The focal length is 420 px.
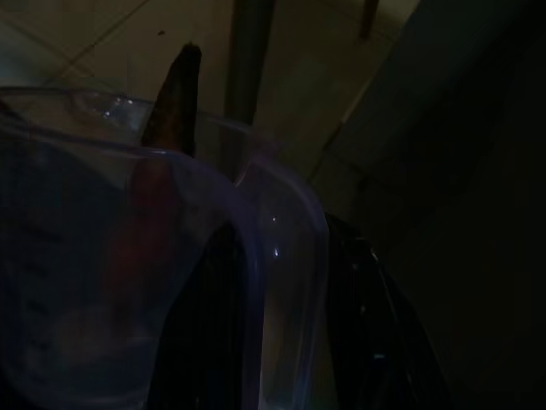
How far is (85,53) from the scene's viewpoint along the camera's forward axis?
0.884 meters

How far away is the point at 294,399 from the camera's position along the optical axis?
0.105 meters

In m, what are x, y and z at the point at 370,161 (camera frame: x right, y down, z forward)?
(0.208, -0.092, 0.883)

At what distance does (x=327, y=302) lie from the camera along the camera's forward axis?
91 mm

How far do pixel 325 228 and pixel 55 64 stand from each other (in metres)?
0.952

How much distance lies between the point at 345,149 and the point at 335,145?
0.080ft

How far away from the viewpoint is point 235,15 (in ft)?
1.574

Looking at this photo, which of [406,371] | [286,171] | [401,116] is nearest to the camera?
[406,371]

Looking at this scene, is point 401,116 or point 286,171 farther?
point 401,116

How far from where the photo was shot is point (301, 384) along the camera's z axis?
10.3 centimetres

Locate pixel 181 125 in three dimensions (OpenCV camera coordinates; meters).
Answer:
(-0.031, -0.027, 0.137)

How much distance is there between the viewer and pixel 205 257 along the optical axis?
0.085 metres

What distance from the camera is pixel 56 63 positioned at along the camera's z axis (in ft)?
2.814

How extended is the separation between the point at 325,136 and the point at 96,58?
0.533 meters

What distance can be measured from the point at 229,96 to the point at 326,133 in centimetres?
39.8

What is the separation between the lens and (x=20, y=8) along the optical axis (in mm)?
909

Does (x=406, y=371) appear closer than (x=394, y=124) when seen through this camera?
Yes
